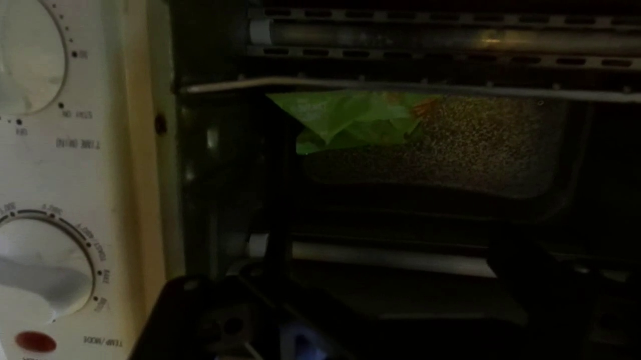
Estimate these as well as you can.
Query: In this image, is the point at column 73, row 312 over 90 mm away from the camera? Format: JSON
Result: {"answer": true}
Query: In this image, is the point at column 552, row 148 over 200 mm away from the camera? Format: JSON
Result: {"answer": true}
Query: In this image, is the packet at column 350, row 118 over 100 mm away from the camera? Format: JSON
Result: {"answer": true}
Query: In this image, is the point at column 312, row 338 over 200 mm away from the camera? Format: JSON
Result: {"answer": false}
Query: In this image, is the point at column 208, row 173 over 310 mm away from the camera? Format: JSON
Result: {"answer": false}
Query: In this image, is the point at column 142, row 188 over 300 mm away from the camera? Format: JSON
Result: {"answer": false}
